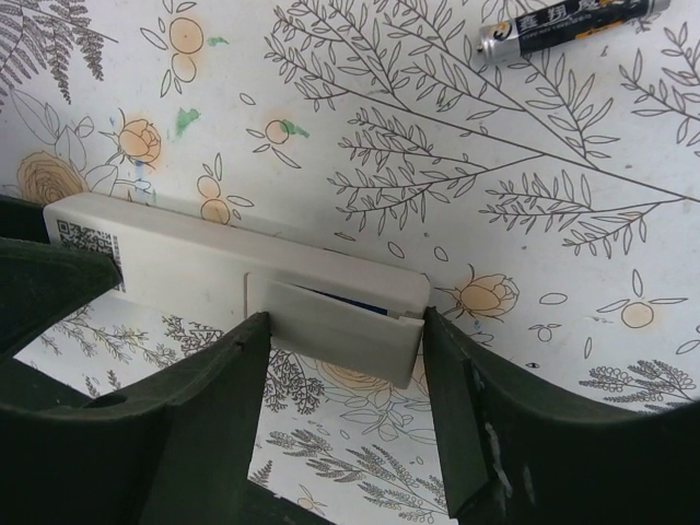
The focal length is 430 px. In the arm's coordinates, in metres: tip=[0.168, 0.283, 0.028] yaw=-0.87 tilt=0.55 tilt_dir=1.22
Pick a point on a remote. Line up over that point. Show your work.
Remote: at (196, 257)
Going straight down, the gripper lands at: (346, 322)
Gap right in the image ≈ -0.054 m
Gap up in the image ≈ 0.020 m
Image right, in the arm's axes = (cos(yaw), sin(yaw)) = (cos(-0.87), sin(-0.87)) = (0.645, -0.764)
Image up, in the arm's axes = (-sin(yaw), cos(yaw)) = (0.764, 0.645)
Move = gap right * image right + gap up * image up = -0.054 * (0.645, -0.764) + 0.020 * (0.764, 0.645) = (-0.020, 0.054) m
Goal = tip + move = (0.168, 0.283) + (-0.020, 0.054) = (0.148, 0.337) m
Length of the move = sqrt((-0.020)^2 + 0.054^2) = 0.058 m
Already lined up (within 0.02 m)? 0.058 >= 0.02, so no
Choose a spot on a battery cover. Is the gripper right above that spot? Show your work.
Battery cover: at (334, 317)
Going straight down, the gripper lands at: (346, 322)
Gap right in the image ≈ -0.003 m
Gap up in the image ≈ 0.005 m
Image right, in the arm's axes = (cos(yaw), sin(yaw)) = (cos(-0.87), sin(-0.87)) = (0.645, -0.764)
Image up, in the arm's axes = (-sin(yaw), cos(yaw)) = (0.764, 0.645)
Move = gap right * image right + gap up * image up = -0.003 * (0.645, -0.764) + 0.005 * (0.764, 0.645) = (0.002, 0.006) m
Goal = tip + move = (0.168, 0.283) + (0.002, 0.006) = (0.170, 0.289) m
Length of the move = sqrt(0.002^2 + 0.006^2) = 0.006 m
Lined up (within 0.02 m)? 0.006 < 0.02, so yes
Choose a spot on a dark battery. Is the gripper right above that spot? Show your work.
Dark battery: at (573, 23)
Going straight down, the gripper lands at: (346, 322)
Gap right in the image ≈ 0.056 m
Gap up in the image ≈ 0.090 m
Image right, in the arm's axes = (cos(yaw), sin(yaw)) = (cos(-0.87), sin(-0.87)) = (0.645, -0.764)
Image up, in the arm's axes = (-sin(yaw), cos(yaw)) = (0.764, 0.645)
Move = gap right * image right + gap up * image up = 0.056 * (0.645, -0.764) + 0.090 * (0.764, 0.645) = (0.105, 0.015) m
Goal = tip + move = (0.168, 0.283) + (0.105, 0.015) = (0.273, 0.298) m
Length of the move = sqrt(0.105^2 + 0.015^2) = 0.106 m
Lined up (within 0.02 m)? 0.106 >= 0.02, so no
